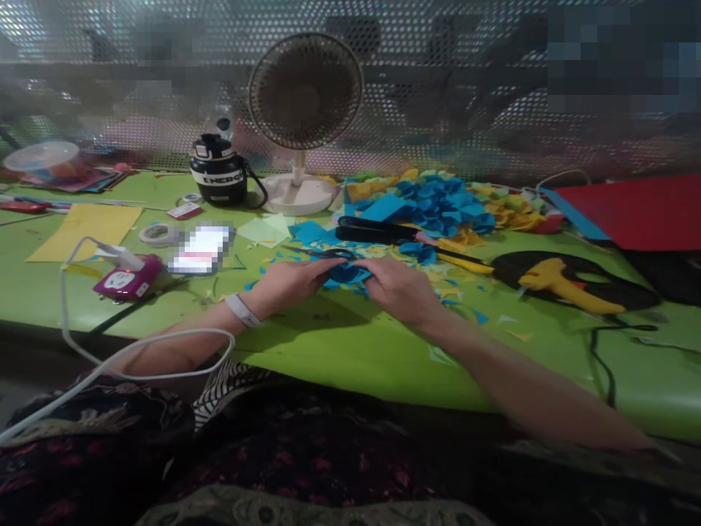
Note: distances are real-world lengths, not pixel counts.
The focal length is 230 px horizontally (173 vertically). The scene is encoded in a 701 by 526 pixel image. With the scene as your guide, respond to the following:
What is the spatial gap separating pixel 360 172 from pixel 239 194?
334mm

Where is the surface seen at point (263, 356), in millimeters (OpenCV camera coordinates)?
(-108, 158, 269)

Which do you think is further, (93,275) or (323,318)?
(323,318)

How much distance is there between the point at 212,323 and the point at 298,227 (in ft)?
1.032

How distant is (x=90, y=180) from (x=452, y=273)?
3.001ft

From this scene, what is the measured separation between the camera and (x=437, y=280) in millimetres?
442

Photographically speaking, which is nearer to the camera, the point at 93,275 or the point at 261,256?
the point at 93,275

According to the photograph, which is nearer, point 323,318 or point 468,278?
point 323,318

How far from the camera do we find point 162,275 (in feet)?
1.014

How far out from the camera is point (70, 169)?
0.393m

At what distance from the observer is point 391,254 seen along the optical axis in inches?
18.65

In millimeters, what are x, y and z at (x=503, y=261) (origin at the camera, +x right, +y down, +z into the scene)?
(259, -4, 514)

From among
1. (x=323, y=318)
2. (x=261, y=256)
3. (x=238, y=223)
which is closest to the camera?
(x=323, y=318)

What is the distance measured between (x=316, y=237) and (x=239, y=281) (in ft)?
0.646

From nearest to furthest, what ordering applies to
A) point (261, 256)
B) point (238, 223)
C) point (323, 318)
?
1. point (323, 318)
2. point (261, 256)
3. point (238, 223)

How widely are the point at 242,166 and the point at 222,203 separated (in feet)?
0.370

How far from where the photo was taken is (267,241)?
0.425 meters

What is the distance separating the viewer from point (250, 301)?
25.6 cm

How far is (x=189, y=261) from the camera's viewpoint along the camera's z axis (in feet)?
1.105

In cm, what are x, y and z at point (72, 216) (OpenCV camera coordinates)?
(-58.5, -13.8, 33.7)

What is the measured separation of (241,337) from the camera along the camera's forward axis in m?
0.280

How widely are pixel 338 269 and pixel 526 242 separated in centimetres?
44.3

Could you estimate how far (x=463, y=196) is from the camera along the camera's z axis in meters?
0.551
